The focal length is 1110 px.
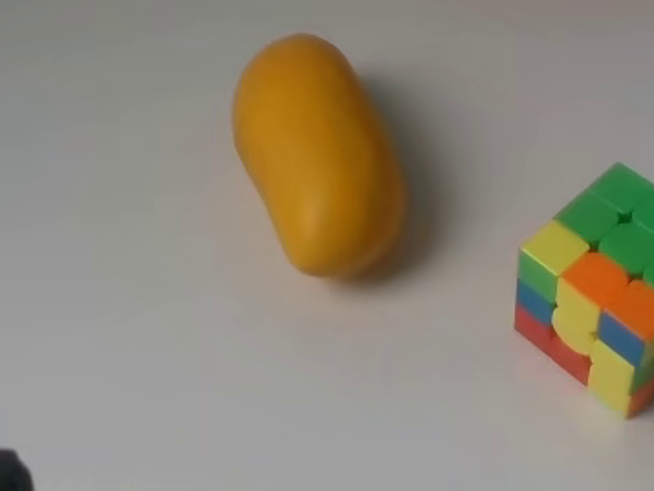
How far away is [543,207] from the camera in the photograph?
48.1 cm

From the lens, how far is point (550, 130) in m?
0.506

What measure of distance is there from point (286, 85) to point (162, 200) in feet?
0.276

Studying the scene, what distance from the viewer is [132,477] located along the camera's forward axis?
422 millimetres

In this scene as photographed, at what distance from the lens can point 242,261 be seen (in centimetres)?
47.7

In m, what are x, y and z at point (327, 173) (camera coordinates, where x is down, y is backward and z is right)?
(-0.028, -0.436, 0.000)

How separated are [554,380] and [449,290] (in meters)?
0.057

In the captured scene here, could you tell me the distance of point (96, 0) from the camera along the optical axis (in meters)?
0.586

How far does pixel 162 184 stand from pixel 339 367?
0.128 m

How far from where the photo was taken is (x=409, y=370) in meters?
0.440

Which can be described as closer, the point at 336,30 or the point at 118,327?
the point at 118,327

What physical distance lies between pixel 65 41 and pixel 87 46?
0.013m

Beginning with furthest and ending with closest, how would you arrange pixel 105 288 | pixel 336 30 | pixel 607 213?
pixel 336 30 → pixel 105 288 → pixel 607 213

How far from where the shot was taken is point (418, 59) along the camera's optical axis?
1.774ft

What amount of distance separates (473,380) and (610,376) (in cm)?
5.4

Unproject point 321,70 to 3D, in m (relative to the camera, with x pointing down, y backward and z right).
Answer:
(-0.073, -0.464, -0.002)

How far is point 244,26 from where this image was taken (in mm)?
565

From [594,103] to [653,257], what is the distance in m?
0.142

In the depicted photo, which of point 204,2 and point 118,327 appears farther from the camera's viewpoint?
point 204,2

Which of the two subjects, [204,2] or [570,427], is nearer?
[570,427]

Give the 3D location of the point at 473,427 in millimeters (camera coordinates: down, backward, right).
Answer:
(68, -423, 55)

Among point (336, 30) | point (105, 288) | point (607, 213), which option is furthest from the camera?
point (336, 30)

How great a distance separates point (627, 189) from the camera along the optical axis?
1.342ft
